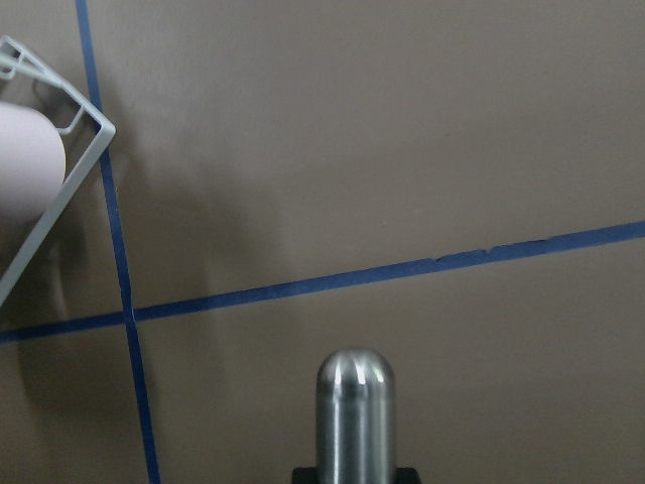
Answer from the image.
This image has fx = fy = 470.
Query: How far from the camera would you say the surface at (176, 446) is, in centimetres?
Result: 35.0cm.
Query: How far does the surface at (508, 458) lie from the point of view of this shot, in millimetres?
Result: 292mm.
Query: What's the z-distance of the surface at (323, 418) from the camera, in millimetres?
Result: 137mm.
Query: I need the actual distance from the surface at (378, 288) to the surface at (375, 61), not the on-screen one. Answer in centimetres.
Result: 15.3cm.
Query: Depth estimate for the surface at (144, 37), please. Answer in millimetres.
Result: 360mm.
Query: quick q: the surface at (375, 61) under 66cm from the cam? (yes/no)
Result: Yes.
